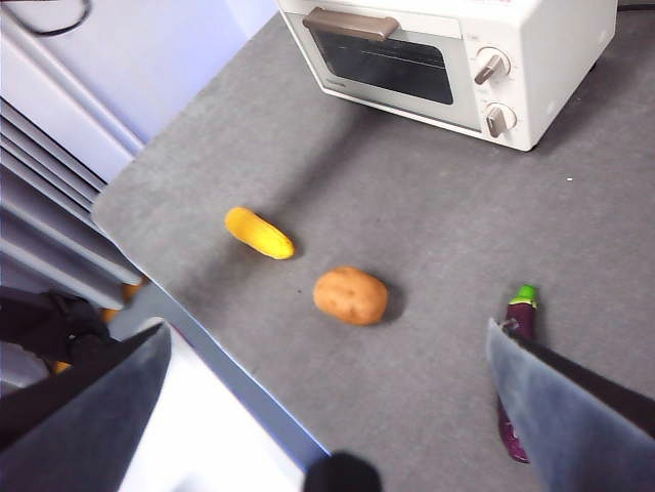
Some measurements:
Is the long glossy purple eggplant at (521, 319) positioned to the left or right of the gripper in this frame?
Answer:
right
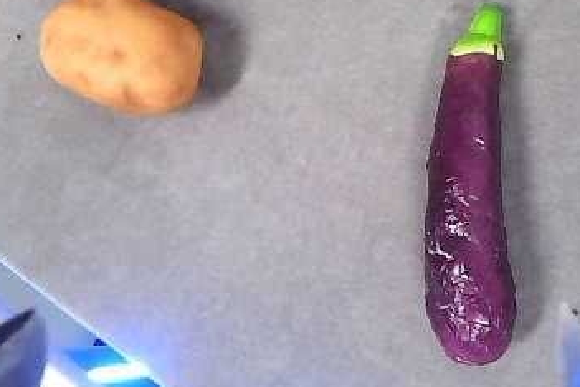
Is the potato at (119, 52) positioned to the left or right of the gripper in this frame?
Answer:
left
